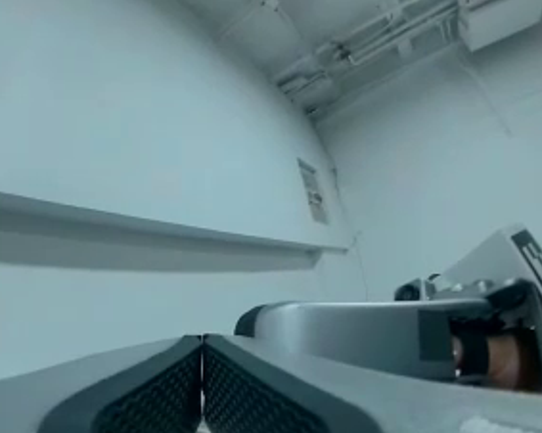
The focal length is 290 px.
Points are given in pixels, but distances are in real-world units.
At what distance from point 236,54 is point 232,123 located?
854 millimetres

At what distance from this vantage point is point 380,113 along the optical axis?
9.886 ft

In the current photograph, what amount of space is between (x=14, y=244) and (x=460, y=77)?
3.628m

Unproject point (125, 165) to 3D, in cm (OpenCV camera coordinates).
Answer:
(-50.4, -17.6, 91.2)

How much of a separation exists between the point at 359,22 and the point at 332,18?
0.291 meters

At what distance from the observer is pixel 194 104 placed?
1.393 m

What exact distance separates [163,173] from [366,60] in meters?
2.799

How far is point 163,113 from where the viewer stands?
116.1 cm

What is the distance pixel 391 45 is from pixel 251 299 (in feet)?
8.751

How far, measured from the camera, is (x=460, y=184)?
2533 millimetres

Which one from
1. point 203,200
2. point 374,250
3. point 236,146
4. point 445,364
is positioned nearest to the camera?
point 445,364

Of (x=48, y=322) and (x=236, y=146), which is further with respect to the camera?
(x=236, y=146)

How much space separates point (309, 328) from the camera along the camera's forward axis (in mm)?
100

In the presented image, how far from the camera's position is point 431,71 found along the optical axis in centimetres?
274.2

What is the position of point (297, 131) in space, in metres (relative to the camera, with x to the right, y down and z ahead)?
(0.272, -0.814, 2.740)

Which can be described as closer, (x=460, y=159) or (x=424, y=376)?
(x=424, y=376)

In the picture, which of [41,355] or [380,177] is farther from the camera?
[380,177]

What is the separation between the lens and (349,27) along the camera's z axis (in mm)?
2401

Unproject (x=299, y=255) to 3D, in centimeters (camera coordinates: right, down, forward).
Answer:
(22.5, 30.4, 227.4)

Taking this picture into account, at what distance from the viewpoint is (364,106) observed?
10.186 feet

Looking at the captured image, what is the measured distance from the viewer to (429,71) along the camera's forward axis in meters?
2.755

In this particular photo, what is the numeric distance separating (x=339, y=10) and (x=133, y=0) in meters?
1.802

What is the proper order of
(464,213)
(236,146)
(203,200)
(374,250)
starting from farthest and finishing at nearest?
1. (374,250)
2. (464,213)
3. (236,146)
4. (203,200)
